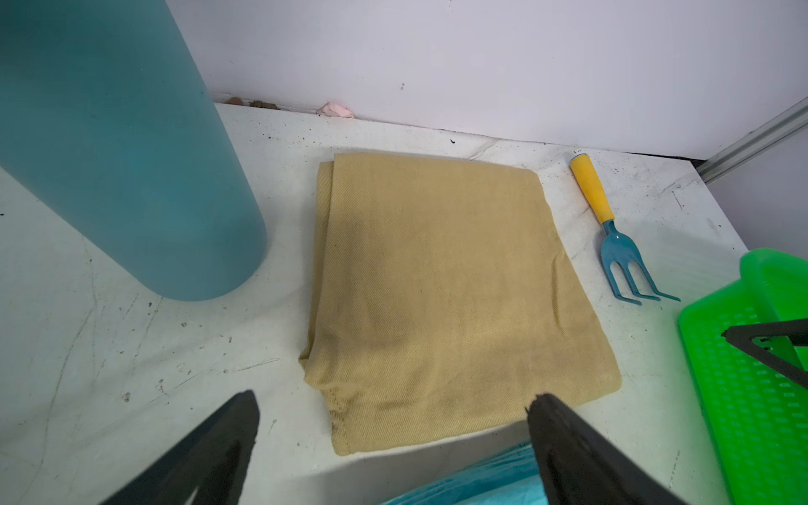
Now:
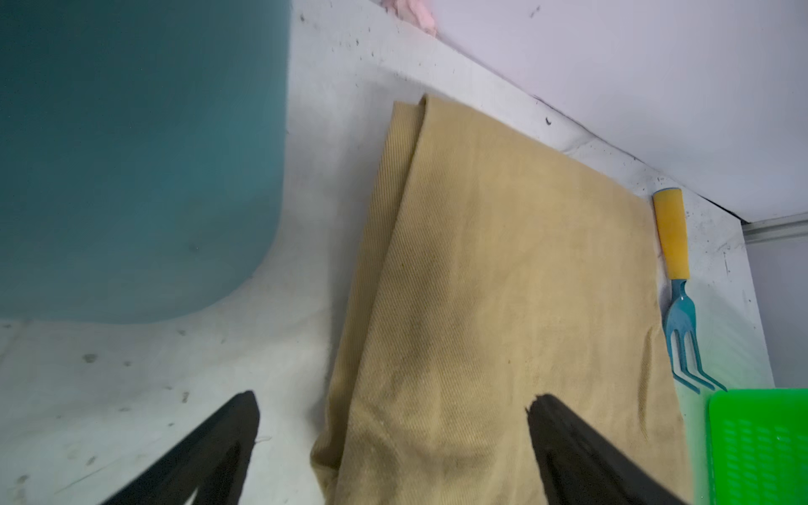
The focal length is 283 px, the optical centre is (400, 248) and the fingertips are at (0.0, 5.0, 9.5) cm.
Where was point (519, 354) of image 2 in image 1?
[431, 287]
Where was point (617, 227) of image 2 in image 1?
[507, 194]
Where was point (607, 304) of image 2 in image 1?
[509, 246]
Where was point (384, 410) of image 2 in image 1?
[333, 321]
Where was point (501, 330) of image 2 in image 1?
[410, 272]
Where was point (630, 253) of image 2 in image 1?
[524, 209]
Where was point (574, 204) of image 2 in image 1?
[462, 187]
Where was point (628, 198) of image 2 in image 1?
[511, 173]
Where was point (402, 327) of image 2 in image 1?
[340, 279]
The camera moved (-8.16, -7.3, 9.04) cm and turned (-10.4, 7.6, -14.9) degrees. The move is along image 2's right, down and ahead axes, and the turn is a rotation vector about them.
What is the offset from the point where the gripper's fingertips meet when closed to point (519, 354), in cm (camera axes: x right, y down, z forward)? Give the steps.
In image 1: (431, 287)
Lens distortion: small
With the camera's turn undone = (431, 287) rotated by (10.4, -7.6, 14.9) degrees = (389, 238)
Parallax in x = 389 − 519 = -130 px
Pixels from centre = 389 − 400 = -11 px
Depth = (focal length × move right − pixels from centre × move ahead) / parallax = (283 × (-8.16) − (-11) × 9.04) / (-130) = (-2309.28 − (-99.44)) / (-130) = -2209.84 / (-130) = 17.0 cm
Right of the camera ≈ 7.2 cm
Down from the camera ≈ 6.0 cm
From the fingertips = (right, down, depth) − fingertips = (7.2, 6.0, 17.0) − (0.0, 5.0, 9.5) = (7.2, 1.0, 7.5) cm
Would the fingertips close on that exact spot? no
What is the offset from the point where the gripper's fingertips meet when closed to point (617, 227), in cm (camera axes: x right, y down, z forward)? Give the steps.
In image 1: (507, 194)
Lens distortion: small
With the camera's turn undone = (507, 194) rotated by (10.4, -7.6, 14.9) degrees = (487, 168)
Parallax in x = 487 − 617 = -130 px
Pixels from centre = 487 − 400 = 87 px
Depth = (focal length × move right − pixels from centre × move ahead) / parallax = (283 × (-8.16) − 87 × 9.04) / (-130) = (-2309.28 − 786.48) / (-130) = -3095.76 / (-130) = 23.8 cm
Right of the camera = (x − centre x) × depth / focal length = (617 − 400) × 23.8 / 283 = 18.2 cm
Down from the camera = (y − centre y) × depth / focal length = (227 − 248) × 23.8 / 283 = -1.8 cm
From the fingertips = (right, down, depth) − fingertips = (18.2, -1.8, 23.8) − (0.0, 5.0, 9.5) = (18.2, -6.8, 14.3) cm
Would the fingertips close on that exact spot? no
